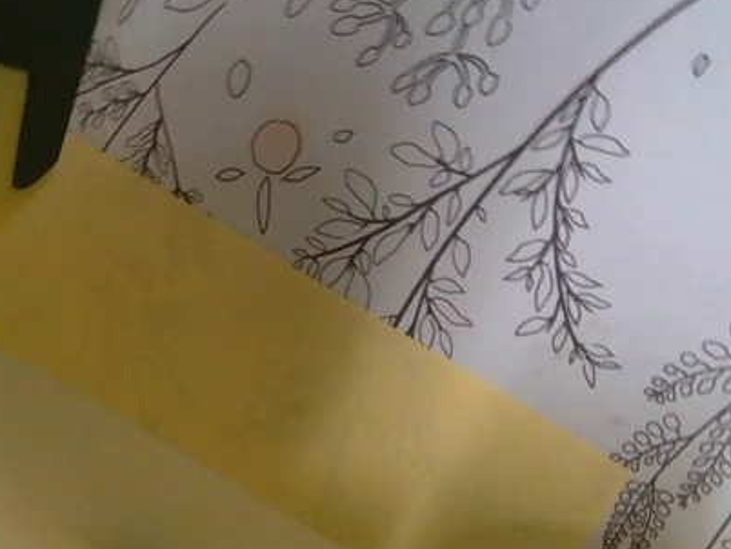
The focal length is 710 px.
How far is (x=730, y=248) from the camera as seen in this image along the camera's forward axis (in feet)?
0.336

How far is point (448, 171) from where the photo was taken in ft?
0.372

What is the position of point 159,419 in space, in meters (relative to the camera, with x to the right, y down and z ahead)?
(-0.037, 0.026, 0.124)

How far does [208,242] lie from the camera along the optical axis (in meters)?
0.123

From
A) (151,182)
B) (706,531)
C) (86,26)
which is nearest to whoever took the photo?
(86,26)

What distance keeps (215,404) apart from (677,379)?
74 millimetres

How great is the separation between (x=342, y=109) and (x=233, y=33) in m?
0.025

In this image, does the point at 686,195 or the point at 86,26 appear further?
the point at 686,195

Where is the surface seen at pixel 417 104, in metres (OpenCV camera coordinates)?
(0.008, -0.027, 0.115)

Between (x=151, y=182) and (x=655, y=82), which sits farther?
(x=151, y=182)

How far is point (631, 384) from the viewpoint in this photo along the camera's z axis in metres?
0.104

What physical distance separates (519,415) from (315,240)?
4.3cm

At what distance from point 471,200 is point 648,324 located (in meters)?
0.032

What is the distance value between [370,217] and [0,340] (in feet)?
0.253

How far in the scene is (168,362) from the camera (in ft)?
0.407

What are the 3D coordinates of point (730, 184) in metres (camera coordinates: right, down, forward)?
(0.051, -0.012, 0.103)

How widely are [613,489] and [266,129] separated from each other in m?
0.080

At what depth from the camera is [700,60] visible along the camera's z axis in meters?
0.105

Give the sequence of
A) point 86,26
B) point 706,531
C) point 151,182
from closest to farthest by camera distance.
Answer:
point 86,26, point 706,531, point 151,182

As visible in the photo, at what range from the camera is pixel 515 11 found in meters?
0.112

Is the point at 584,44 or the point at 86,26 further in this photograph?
the point at 584,44

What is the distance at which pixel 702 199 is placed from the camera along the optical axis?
104 millimetres

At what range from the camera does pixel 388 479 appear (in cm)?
11.3
